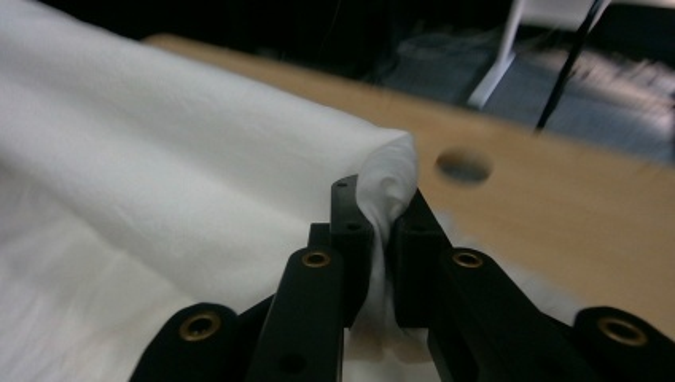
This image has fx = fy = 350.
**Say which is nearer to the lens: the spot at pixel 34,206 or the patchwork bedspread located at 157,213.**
can't see any patchwork bedspread

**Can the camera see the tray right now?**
no

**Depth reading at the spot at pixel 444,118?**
approx. 37.5 cm

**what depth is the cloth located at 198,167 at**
approx. 16.7 cm

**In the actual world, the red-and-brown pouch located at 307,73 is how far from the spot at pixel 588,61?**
not in the image

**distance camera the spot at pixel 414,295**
approx. 7.9 cm

